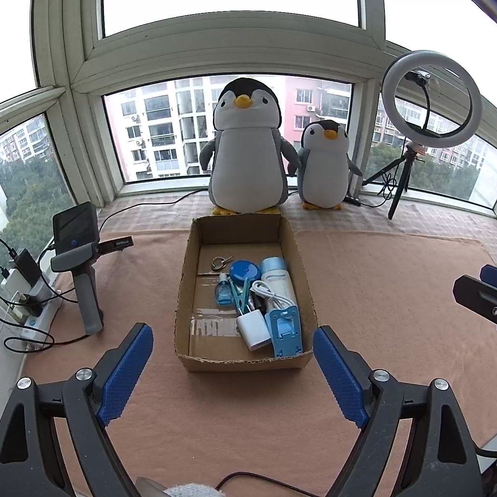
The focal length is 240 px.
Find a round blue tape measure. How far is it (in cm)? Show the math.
Pixel: (241, 270)
Endpoints: (229, 276), (257, 266)
Apparent size = √((257 - 229)² + (276 - 266)²) = 30 px
Physical size ≈ 5.1 cm
Distance from the camera = focal length · physical size / apparent size = 240 · 5.1 / 30 = 40.8 cm
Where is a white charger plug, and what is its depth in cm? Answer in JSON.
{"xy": [252, 325], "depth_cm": 30.9}
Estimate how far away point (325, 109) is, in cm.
47.5
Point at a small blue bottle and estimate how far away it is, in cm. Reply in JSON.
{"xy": [224, 297], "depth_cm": 35.7}
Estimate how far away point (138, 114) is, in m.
0.500
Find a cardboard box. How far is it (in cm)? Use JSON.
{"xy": [209, 342], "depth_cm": 32.0}
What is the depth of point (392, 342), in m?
0.298
